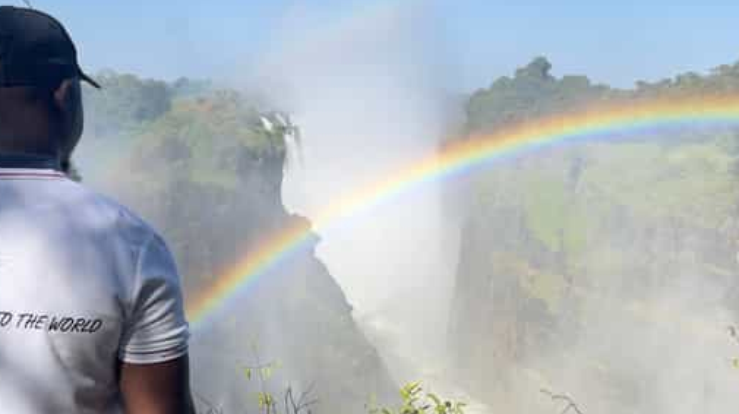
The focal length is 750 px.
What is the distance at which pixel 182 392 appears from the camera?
147 cm

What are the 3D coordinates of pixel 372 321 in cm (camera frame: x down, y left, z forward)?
(908, -24, 5904)

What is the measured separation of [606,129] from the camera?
45085 mm

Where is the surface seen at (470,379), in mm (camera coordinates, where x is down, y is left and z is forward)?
(11072, -6475, 47470)

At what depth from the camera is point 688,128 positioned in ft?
148

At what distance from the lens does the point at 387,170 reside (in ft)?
201

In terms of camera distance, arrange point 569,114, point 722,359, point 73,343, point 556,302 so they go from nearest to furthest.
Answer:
point 73,343 → point 722,359 → point 556,302 → point 569,114

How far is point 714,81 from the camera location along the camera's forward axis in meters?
46.4

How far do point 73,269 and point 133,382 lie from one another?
26 cm

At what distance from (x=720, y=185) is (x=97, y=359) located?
123 ft

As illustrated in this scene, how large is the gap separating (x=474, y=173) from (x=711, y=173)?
71.2 feet

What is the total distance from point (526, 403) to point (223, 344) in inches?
647

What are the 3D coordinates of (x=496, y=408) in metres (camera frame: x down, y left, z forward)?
(11.57, -7.29, 42.35)

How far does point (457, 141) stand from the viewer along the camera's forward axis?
206ft

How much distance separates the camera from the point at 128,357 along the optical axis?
4.58ft

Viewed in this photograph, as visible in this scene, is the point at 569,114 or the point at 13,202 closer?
the point at 13,202

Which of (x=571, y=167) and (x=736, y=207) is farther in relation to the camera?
(x=571, y=167)

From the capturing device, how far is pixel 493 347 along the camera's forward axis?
4534cm

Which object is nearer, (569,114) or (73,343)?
(73,343)

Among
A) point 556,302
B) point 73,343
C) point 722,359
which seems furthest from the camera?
point 556,302

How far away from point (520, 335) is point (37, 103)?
43.3 meters

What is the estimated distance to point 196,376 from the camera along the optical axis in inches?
1334

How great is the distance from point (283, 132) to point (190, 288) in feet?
45.3
